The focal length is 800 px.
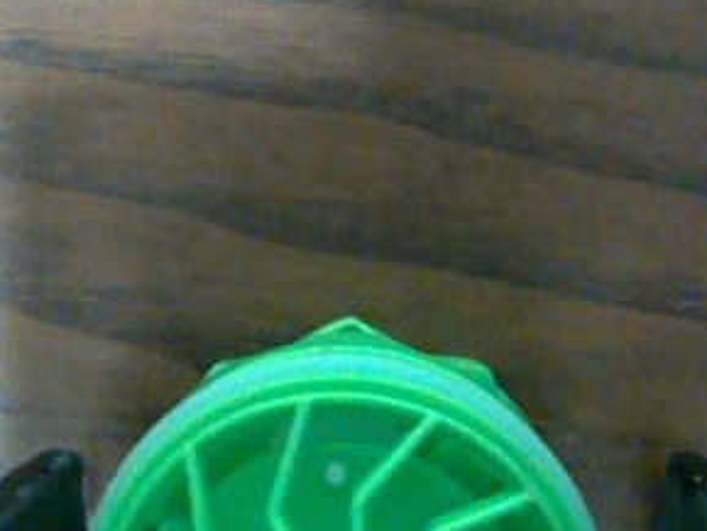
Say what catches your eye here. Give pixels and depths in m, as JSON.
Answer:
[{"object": "bright green disc", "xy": [341, 522], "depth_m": 0.078}]

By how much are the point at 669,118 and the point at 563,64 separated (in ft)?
0.05

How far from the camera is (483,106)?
0.09m

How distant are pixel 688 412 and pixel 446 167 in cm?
4.2

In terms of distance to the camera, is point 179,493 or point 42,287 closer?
point 179,493

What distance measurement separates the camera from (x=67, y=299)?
0.10 m

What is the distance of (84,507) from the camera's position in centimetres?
10.4

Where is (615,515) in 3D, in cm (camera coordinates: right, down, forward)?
(3.2, 3.1, 10.0)

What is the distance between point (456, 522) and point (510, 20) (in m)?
0.06

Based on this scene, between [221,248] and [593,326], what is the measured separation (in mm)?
46

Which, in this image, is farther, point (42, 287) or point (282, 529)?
point (42, 287)

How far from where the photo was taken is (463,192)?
0.10 metres

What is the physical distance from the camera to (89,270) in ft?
0.33

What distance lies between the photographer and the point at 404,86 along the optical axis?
0.09m

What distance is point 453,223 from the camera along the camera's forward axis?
0.315 ft

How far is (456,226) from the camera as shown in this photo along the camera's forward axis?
0.315 ft

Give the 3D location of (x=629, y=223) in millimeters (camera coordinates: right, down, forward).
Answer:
(33, -5, 95)
